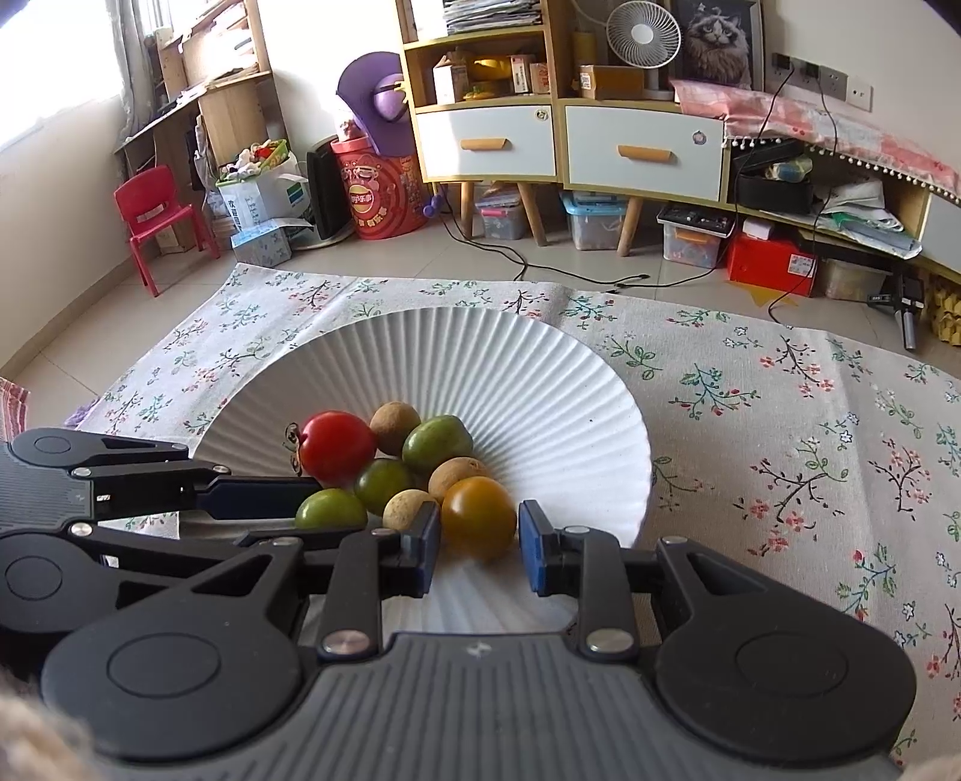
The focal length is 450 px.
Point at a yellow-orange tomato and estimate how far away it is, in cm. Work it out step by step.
Position in the image: (479, 515)
Opposite edges: (478, 476), (478, 558)
Span in the image = 558 - 476 = 82 px
Physical span ~ 3.0 cm
Depth = focal length * physical span / span in the image = 450 * 3.0 / 82 = 16.5 cm
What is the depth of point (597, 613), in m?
0.063
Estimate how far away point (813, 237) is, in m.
0.742
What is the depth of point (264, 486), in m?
0.166
